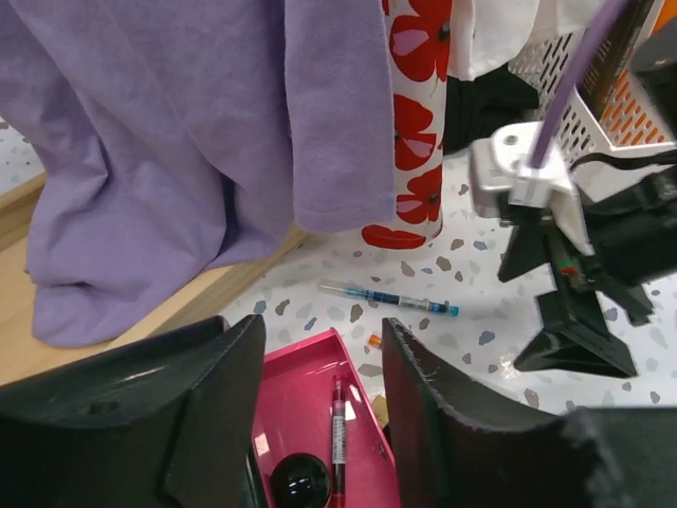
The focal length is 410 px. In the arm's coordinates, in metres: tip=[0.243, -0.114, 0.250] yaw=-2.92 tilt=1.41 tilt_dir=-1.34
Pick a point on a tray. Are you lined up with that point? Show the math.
Tray: pixel (292, 420)
Going straight down, the gripper lands at: (332, 415)
Offset right in the image ≈ -0.027 m
Offset up in the image ≈ -0.002 m
Image right, in the arm's axes = (cos(yaw), sin(yaw)) = (cos(-2.92), sin(-2.92)) = (-0.976, -0.220)
Image up, in the arm's axes = (-sin(yaw), cos(yaw)) = (0.220, -0.976)
Move = offset right × image right + offset up × image up = -0.027 × (-0.976, -0.220) + (-0.002) × (0.220, -0.976) = (0.026, 0.008) m
Goal = tip + move = (0.243, -0.114) + (0.026, 0.008) = (0.269, -0.106) m
Length of the move = √(0.026² + 0.008²) = 0.027 m
Lined up (within 0.02 m)? 0.027 ≥ 0.02, so no
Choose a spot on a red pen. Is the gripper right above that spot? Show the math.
Red pen: pixel (340, 396)
Going straight down, the gripper lands at: (332, 415)
Offset right in the image ≈ 0.006 m
Offset up in the image ≈ 0.013 m
Image right, in the arm's axes = (cos(yaw), sin(yaw)) = (cos(-2.92), sin(-2.92)) = (-0.976, -0.220)
Image up, in the arm's axes = (-sin(yaw), cos(yaw)) = (0.220, -0.976)
Move = offset right × image right + offset up × image up = 0.006 × (-0.976, -0.220) + 0.013 × (0.220, -0.976) = (-0.003, -0.014) m
Goal = tip + move = (0.243, -0.114) + (-0.003, -0.014) = (0.240, -0.128) m
Length of the move = √((-0.003)² + (-0.014)²) = 0.014 m
Lined up (within 0.02 m)? 0.014 < 0.02, so yes
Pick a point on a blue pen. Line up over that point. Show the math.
Blue pen: pixel (330, 286)
Going straight down, the gripper lands at: (332, 415)
Offset right in the image ≈ -0.005 m
Offset up in the image ≈ 0.143 m
Image right, in the arm's axes = (cos(yaw), sin(yaw)) = (cos(-2.92), sin(-2.92)) = (-0.976, -0.220)
Image up, in the arm's axes = (-sin(yaw), cos(yaw)) = (0.220, -0.976)
Move = offset right × image right + offset up × image up = -0.005 × (-0.976, -0.220) + 0.143 × (0.220, -0.976) = (0.036, -0.138) m
Goal = tip + move = (0.243, -0.114) + (0.036, -0.138) = (0.279, -0.252) m
Length of the move = √(0.036² + (-0.138)²) = 0.143 m
Already lined up (within 0.02 m)? 0.143 ≥ 0.02, so no
